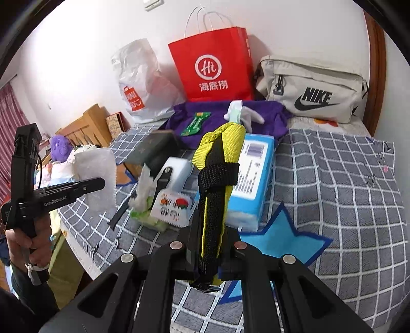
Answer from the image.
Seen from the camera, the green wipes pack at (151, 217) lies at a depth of 9.8 in.
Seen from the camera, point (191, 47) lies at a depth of 14.3 in.
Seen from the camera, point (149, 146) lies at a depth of 13.0 in.
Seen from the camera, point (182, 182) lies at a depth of 12.0 in.
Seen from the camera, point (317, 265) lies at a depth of 5.9 in.
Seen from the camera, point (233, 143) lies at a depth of 3.4 in.
